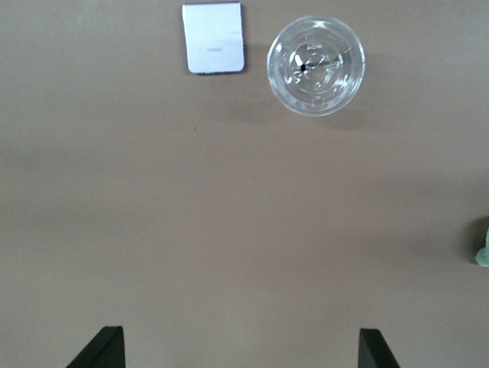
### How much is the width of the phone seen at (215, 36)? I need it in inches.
3.1 inches

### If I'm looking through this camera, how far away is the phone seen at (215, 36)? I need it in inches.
20.7 inches

